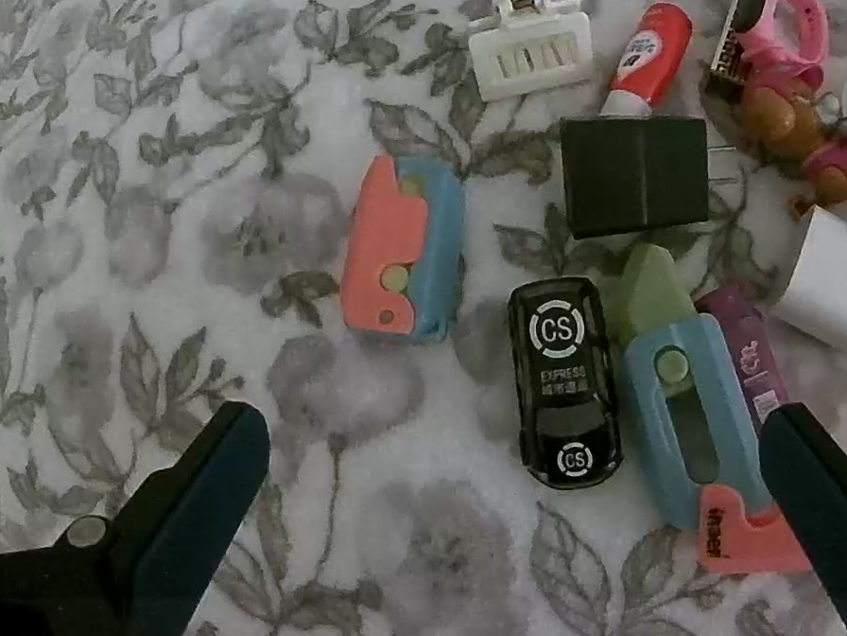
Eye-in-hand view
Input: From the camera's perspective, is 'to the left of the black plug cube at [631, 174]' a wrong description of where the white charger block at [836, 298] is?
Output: Yes
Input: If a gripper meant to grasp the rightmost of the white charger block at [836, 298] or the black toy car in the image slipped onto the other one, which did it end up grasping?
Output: The black toy car
